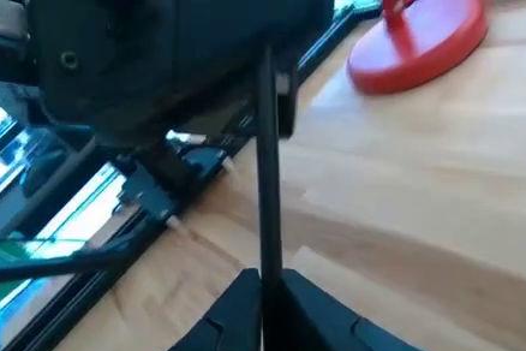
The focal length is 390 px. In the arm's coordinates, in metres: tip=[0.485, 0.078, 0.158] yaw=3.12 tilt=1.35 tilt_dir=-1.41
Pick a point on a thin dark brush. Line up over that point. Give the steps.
Thin dark brush: at (266, 180)
Going straight down, the gripper lands: below the picture
Error right in the picture ≈ 0.016 m
Error up in the picture ≈ 0.008 m
Picture right, in the arm's axes = (cos(yaw), sin(yaw)) = (cos(3.12), sin(3.12)) = (-1.000, 0.022)
Picture up, in the arm's axes = (-sin(yaw), cos(yaw)) = (-0.022, -1.000)
Move = error right · picture right + error up · picture up = 0.016 · (-1.000, 0.022) + 0.008 · (-0.022, -1.000) = (-0.016, -0.008) m
New position = tip + move = (0.485, 0.078) + (-0.016, -0.008) = (0.469, 0.070) m
Length of the move = √((-0.016)² + (-0.008)²) = 0.018 m
Lined up before the move (within 0.02 m)? 0.018 < 0.02, so yes
